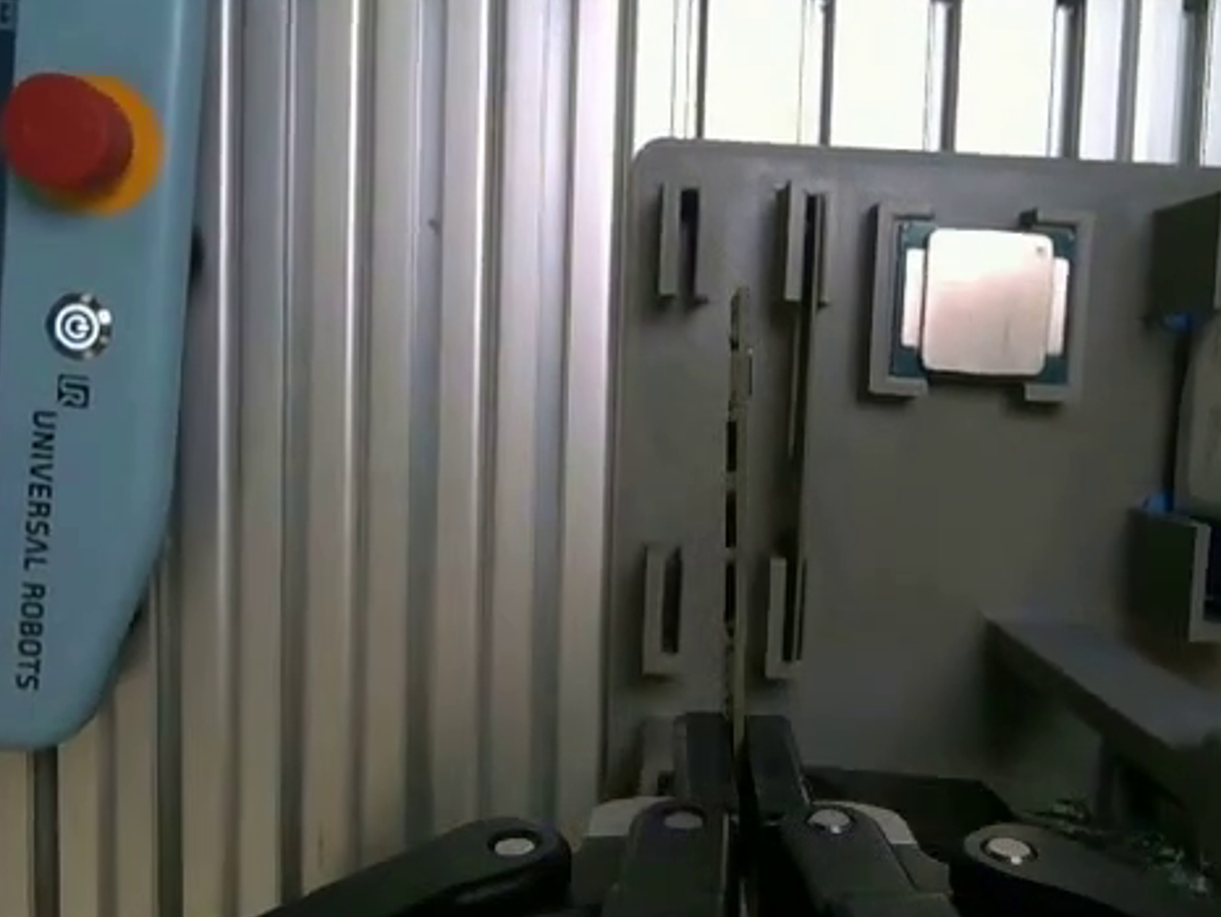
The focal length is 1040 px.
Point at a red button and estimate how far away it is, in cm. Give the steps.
Position in the image: (64, 134)
Edge pixels: (52, 190), (80, 79)
Size in pixels = sqrt((80 - 52)^2 + (190 - 79)^2) = 114 px
Physical size: about 2.9 cm
Distance = focal length * physical size / size in pixels = 1040 * 2.9 / 114 = 26.5 cm
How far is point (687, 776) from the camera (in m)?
0.127
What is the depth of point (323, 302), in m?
0.322
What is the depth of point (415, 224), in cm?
32.6
